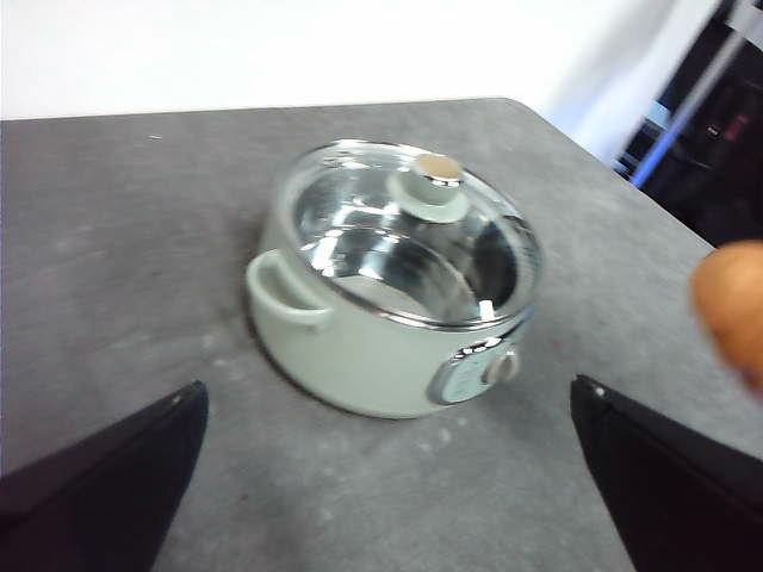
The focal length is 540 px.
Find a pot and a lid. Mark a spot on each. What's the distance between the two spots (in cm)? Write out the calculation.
Pot: pixel (394, 274), depth ≈ 57.4 cm
Lid: pixel (435, 253), depth ≈ 56.9 cm
Offset across the image ≈ 4.9 cm
Depth offset = 57.4 − 56.9 = 0.5 cm
Distance = √(offset across the image² + depth offset²) = √(4.9² + 0.5²) = 4.9 cm
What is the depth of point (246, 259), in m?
0.570
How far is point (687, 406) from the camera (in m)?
0.597
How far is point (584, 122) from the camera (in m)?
1.412
